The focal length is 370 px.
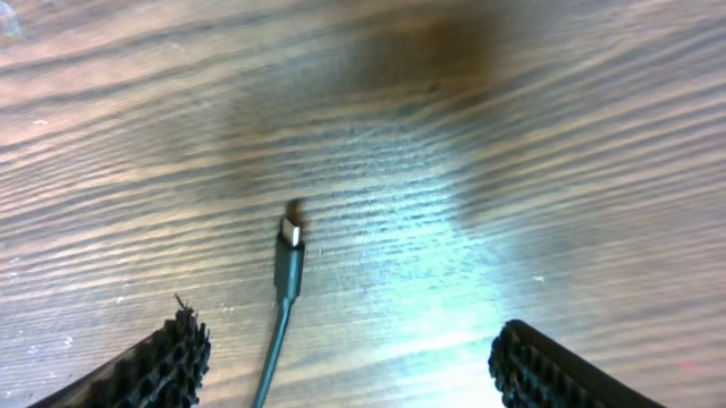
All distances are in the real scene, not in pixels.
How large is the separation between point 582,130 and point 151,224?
138mm

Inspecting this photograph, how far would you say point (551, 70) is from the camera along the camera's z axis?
0.09 meters

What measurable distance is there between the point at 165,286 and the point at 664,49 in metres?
0.17

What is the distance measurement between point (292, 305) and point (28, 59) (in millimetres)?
110

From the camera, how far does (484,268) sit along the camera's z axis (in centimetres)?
12.5

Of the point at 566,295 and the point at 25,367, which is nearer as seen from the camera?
the point at 566,295

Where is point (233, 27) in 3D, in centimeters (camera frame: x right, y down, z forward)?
(-3.3, -4.5, 9.4)

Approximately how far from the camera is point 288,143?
108 mm

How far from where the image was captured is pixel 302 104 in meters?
0.10

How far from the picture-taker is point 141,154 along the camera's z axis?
0.372 feet

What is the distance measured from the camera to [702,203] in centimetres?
10.8

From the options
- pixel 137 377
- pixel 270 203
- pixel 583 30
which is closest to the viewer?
pixel 137 377

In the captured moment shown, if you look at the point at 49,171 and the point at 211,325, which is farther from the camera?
the point at 211,325

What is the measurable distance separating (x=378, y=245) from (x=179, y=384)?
0.07 metres

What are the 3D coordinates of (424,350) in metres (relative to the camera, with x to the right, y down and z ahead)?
(0.026, 0.059, 0.147)

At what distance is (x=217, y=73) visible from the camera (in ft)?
0.33

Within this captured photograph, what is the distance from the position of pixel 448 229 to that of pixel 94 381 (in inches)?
3.75

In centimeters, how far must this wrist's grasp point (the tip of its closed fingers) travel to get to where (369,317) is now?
4.6

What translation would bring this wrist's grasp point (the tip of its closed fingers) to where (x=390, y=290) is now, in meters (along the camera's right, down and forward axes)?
(0.011, -0.003, 0.038)

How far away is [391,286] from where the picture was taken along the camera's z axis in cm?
13.2

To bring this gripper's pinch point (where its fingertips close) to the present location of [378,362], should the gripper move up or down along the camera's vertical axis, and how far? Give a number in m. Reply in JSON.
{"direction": "down", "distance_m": 0.031}

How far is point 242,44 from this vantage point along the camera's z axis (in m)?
0.10

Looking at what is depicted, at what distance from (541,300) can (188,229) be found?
12.6cm

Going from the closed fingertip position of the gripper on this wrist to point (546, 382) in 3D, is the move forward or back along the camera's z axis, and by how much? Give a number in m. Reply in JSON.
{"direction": "back", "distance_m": 0.021}

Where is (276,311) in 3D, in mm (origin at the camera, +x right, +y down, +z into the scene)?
(-32, 42, 142)

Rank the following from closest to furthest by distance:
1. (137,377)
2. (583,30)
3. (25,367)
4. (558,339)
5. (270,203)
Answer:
(137,377), (583,30), (270,203), (558,339), (25,367)

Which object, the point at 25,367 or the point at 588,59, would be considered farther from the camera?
the point at 25,367
